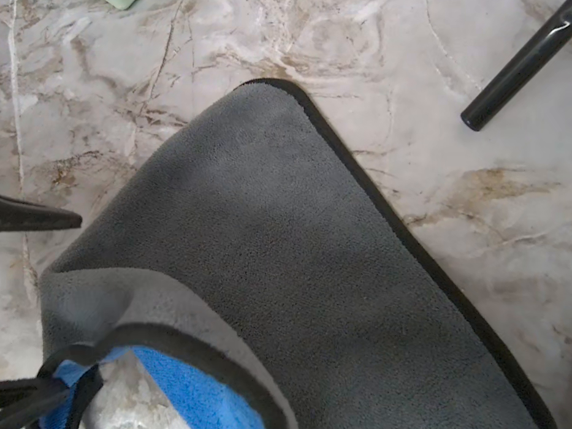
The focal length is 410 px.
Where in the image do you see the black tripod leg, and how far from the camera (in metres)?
(531, 56), 0.234 metres

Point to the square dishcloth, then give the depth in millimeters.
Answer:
(306,275), 259 millimeters

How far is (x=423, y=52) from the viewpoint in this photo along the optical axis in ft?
0.973

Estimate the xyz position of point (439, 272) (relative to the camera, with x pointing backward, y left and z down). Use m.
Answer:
(-0.246, -0.092, 0.033)

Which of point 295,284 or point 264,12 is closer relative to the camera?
point 295,284

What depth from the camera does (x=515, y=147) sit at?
26.4 centimetres

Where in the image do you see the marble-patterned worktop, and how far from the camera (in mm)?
(274, 18), 328 mm

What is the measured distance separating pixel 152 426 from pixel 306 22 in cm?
28.4

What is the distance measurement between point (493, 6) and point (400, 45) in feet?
0.230

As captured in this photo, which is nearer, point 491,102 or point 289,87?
point 491,102

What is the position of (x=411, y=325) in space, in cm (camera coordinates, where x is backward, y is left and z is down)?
(-24.0, -7.3, 6.1)

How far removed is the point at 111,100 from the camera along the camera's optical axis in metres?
0.328

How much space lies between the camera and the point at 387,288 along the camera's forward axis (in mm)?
248

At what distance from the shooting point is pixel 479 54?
0.949 feet

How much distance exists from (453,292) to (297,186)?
115mm

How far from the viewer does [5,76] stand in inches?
13.95

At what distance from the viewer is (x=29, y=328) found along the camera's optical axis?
276mm

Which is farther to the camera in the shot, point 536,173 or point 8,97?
point 8,97

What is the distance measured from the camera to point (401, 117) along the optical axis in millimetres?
283

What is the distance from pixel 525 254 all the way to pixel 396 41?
0.535ft
